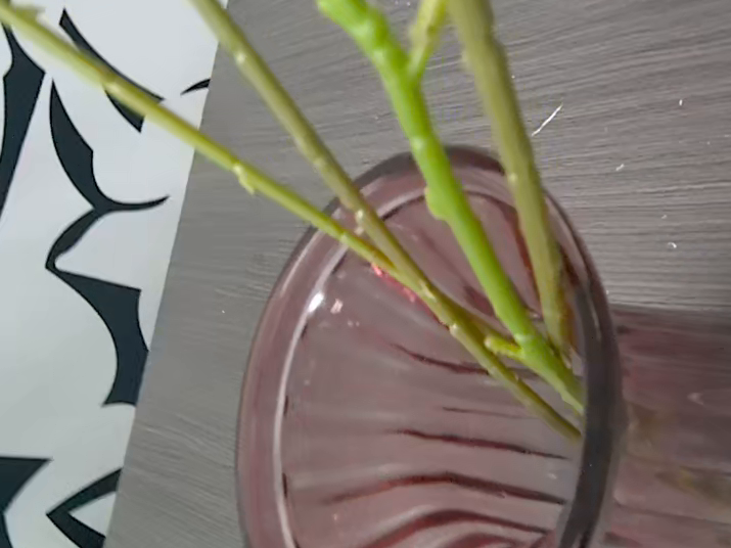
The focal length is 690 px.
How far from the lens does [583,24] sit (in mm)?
388

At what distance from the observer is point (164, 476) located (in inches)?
25.04

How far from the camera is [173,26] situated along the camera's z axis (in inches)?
30.76

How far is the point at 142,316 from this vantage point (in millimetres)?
775

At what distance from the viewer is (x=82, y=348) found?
74.2cm

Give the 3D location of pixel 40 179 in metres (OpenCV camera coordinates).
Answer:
(-0.290, -0.081, 0.713)

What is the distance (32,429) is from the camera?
0.718 m

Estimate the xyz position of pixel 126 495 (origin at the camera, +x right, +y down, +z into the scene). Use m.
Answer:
(-0.208, 0.190, 0.679)

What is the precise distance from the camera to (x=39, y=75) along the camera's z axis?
0.709m

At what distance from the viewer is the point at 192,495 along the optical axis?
1.950 feet

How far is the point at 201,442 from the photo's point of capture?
1.976ft

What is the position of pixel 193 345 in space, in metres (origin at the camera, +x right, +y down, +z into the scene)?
(-0.143, 0.060, 0.648)
